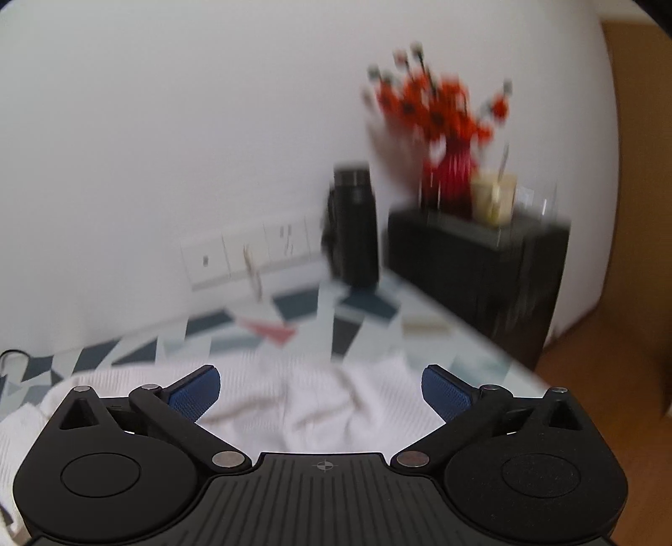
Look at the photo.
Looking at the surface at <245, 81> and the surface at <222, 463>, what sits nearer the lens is the surface at <222, 463>.
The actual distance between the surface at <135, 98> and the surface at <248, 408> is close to 56.5 centimeters.
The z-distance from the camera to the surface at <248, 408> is 37.1 centimeters.
